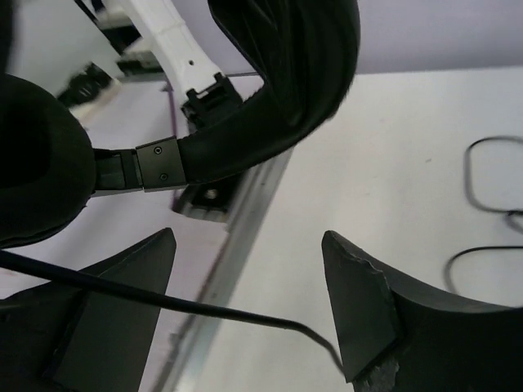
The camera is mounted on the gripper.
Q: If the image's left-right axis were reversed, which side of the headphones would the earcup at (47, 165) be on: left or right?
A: Right
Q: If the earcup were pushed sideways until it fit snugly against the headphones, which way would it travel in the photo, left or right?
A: Right
